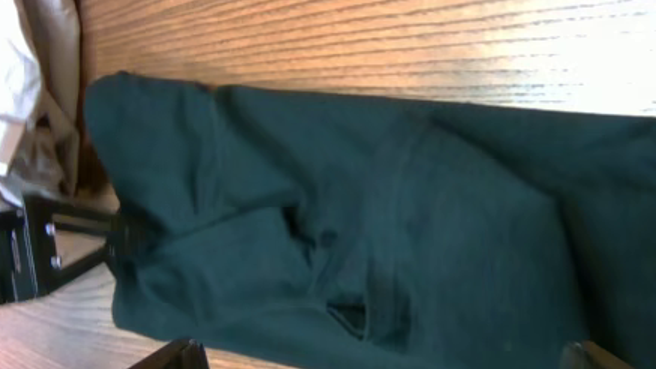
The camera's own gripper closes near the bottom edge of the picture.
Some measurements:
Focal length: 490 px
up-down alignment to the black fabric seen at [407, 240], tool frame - down by 6.1 centimetres
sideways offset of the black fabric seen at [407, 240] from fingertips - right by 1.3 centimetres
